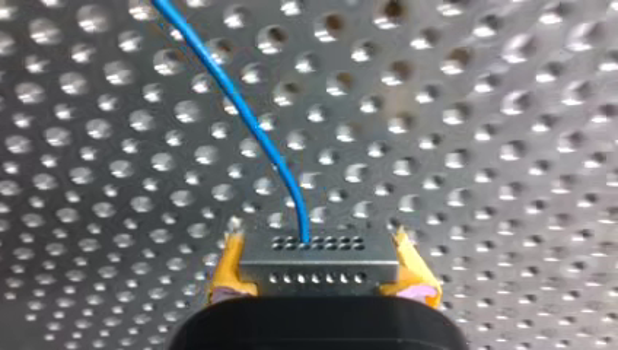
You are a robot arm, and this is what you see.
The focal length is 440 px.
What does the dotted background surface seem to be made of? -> Metal
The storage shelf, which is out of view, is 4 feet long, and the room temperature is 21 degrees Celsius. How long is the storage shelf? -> The storage shelf is 4 feet long.
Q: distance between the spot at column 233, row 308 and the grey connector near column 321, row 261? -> 35 mm
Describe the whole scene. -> A blue cable runs down from the top of the view to a grey block with rows of small holes, which sits between two yellowish-orange fingertips. Behind it is a shiny grey surface covered in rows of round dimples or bumps, and a dark rounded shape is at the bottom edge.
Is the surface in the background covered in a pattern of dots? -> Yes, it is.
